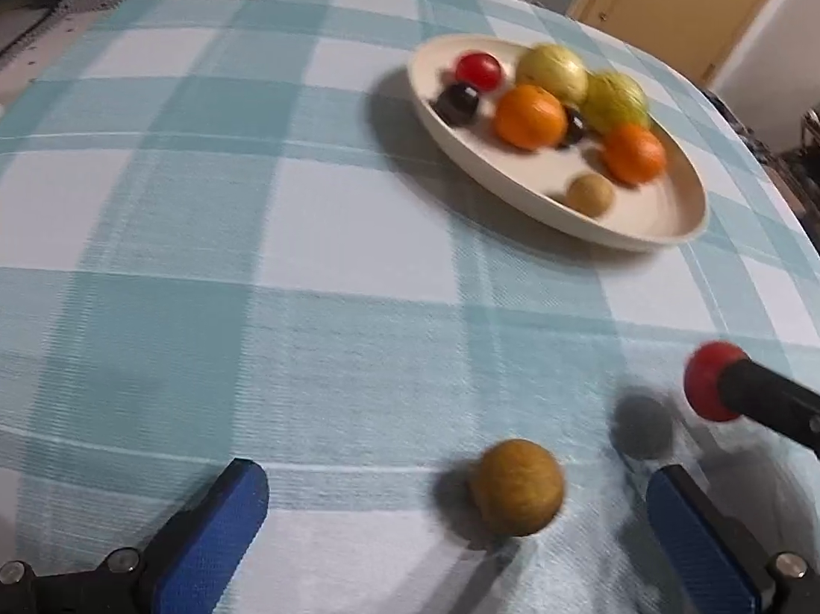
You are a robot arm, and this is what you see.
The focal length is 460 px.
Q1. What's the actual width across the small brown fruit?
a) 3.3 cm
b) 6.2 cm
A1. a

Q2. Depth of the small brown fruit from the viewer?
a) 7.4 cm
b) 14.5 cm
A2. b

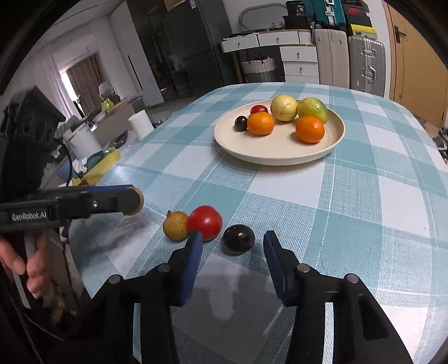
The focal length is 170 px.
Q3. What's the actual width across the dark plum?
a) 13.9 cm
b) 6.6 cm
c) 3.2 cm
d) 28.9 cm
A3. c

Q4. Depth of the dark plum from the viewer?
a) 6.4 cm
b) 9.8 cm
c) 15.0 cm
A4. c

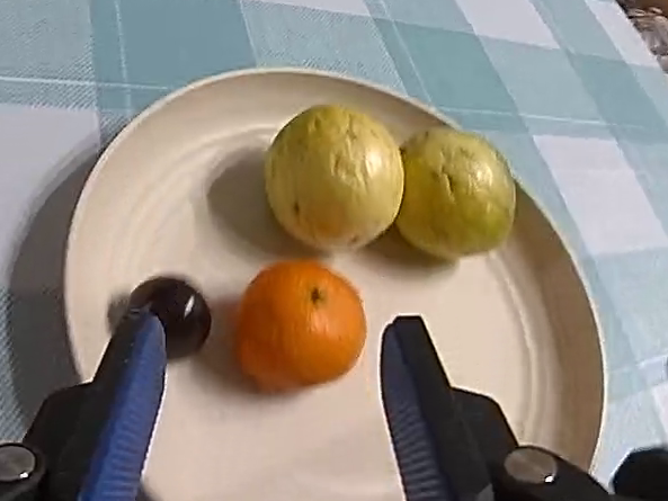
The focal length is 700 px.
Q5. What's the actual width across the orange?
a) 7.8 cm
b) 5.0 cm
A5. b

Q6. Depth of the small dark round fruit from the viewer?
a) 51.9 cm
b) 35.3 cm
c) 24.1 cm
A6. c

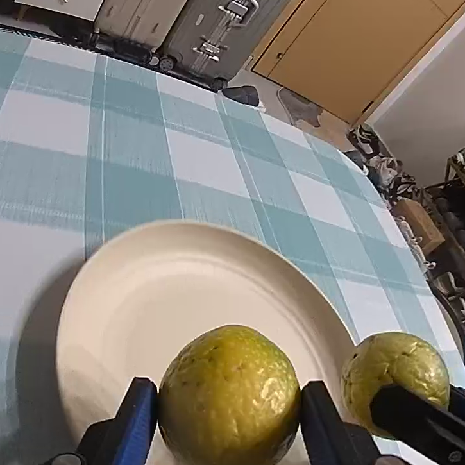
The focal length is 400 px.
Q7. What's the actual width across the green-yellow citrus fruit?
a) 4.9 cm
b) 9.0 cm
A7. a

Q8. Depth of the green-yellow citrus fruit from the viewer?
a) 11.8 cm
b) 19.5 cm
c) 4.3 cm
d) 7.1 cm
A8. a

